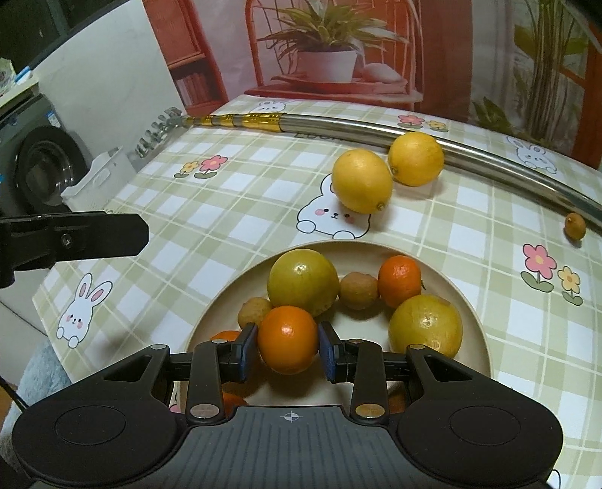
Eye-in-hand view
The physical width of the small brown fruit at pixel 358,294 comes out to 2.6 cm.
The small brown fruit at pixel 358,294 has a depth from the camera of 18.2 cm.
In camera coordinates, the beige plate at pixel 266,388 has a depth of 17.6 cm.
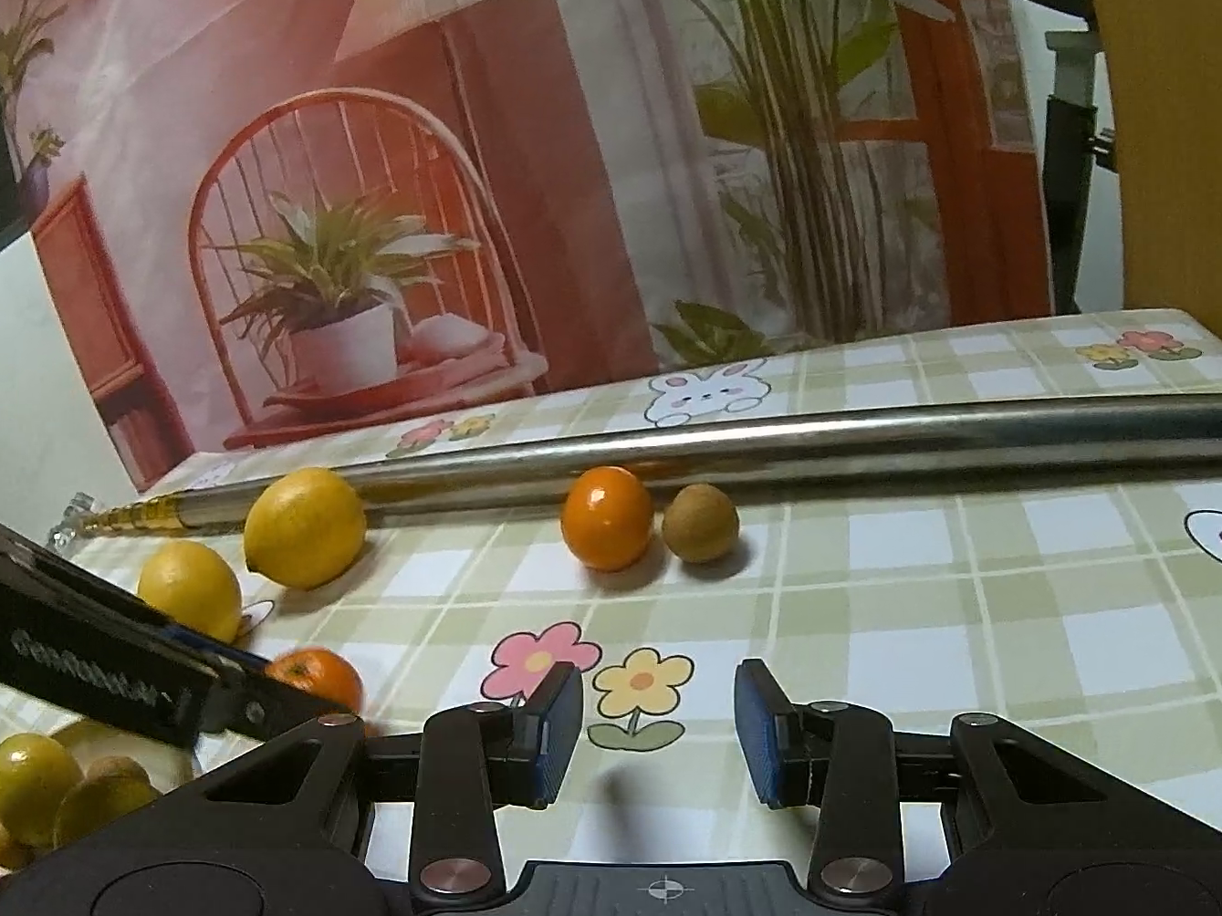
The physical width of the small orange tangerine at pixel 610,506 comes out to 3.4 cm.
The small brown round fruit at pixel 701,523 has a depth from the camera of 23.4 cm.
In camera coordinates, the small orange tangerine at pixel 610,506 has a depth of 24.4 cm.
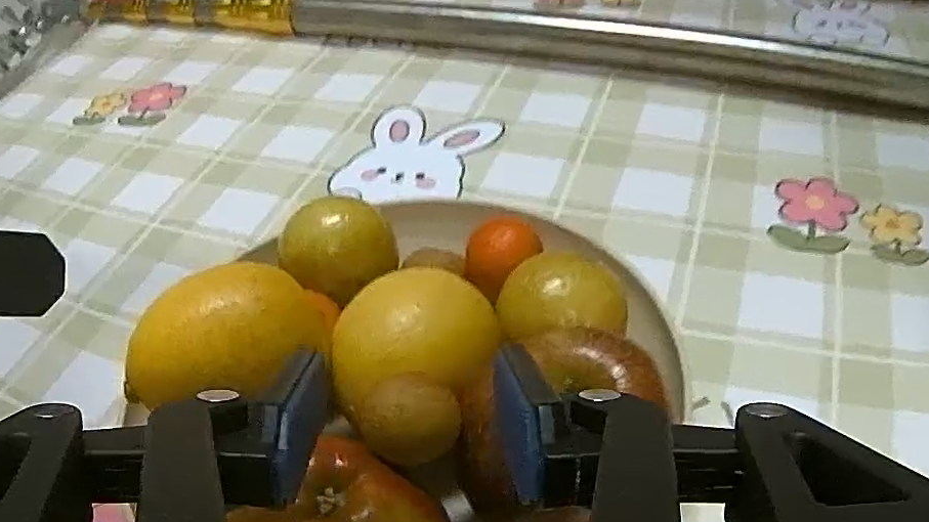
The small brown round fruit at pixel 407,421 has a depth from the camera of 19.9 cm.
In camera coordinates, the large yellow lemon at pixel 225,328 has a depth of 21.5 cm.
